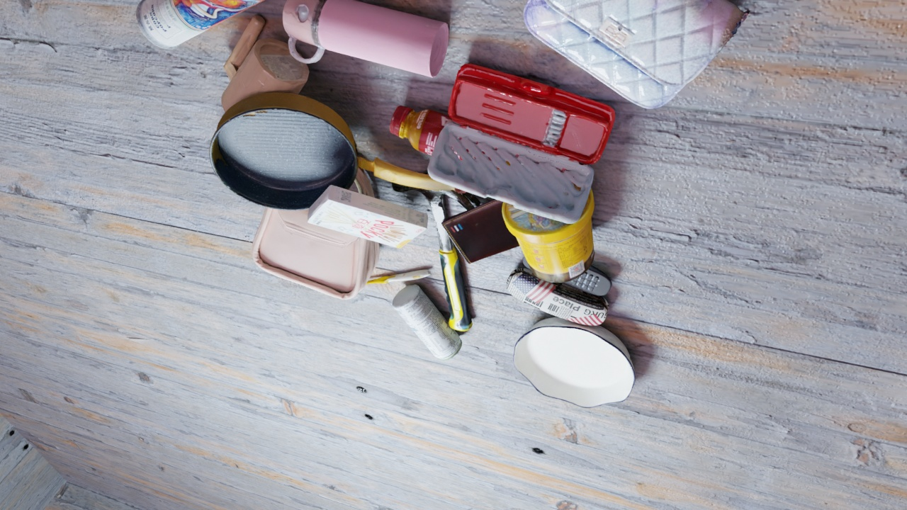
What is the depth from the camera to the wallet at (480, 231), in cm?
94.5
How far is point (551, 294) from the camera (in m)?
0.987
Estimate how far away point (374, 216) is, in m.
0.938
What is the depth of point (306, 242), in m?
0.988
